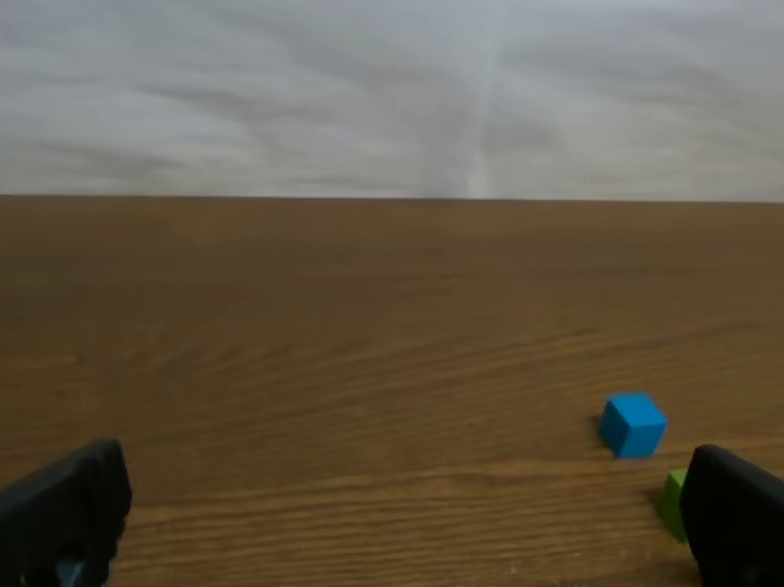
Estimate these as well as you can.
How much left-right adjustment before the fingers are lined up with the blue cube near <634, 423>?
Right 5.0 inches.
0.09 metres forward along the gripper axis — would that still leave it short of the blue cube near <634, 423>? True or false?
True.
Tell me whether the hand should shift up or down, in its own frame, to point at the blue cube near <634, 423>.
Down.
